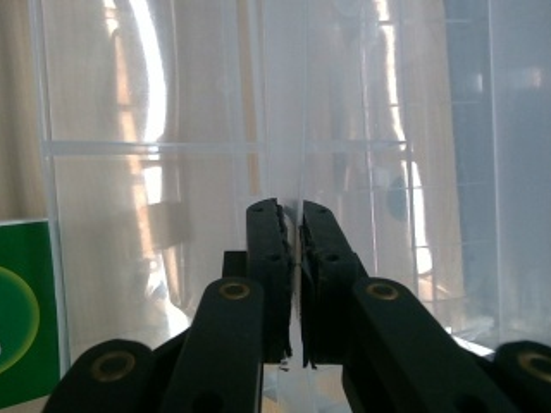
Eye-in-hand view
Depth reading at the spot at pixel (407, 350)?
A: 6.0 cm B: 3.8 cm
A

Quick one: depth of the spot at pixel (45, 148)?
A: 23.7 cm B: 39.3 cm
A

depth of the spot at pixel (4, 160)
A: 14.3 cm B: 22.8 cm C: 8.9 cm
B

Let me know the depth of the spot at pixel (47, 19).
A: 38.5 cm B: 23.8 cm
B

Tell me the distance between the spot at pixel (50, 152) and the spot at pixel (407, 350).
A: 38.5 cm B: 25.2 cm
B

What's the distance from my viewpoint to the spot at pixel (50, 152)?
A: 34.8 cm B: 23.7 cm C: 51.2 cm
B

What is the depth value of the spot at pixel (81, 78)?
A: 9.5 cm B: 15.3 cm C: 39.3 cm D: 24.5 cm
D

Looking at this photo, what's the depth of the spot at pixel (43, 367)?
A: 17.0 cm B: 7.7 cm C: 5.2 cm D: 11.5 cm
A

